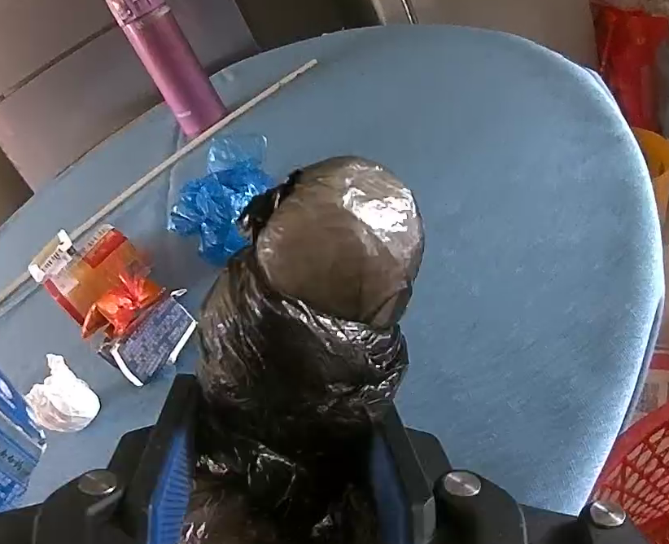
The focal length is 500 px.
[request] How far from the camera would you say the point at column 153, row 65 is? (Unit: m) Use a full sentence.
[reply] The photo places the point at column 153, row 65 at a depth of 0.540 m.
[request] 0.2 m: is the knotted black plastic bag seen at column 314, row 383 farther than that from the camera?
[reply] No.
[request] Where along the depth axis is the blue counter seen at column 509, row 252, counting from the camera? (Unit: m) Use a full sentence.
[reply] From the lens, the blue counter seen at column 509, row 252 is about 0.292 m away.
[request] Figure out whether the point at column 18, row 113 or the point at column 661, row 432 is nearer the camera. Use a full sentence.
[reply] The point at column 661, row 432 and the point at column 18, row 113 differ in depth, and the closer of them is the point at column 661, row 432.
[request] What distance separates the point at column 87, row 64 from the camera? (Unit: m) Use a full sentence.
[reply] The camera is separated from the point at column 87, row 64 by 0.778 m.
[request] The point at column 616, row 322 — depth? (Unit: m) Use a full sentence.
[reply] The point at column 616, row 322 is at a depth of 0.232 m.
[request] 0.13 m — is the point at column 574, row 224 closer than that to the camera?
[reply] No.
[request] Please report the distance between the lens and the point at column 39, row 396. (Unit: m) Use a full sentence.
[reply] From the look of it, the point at column 39, row 396 is 0.283 m from the camera.
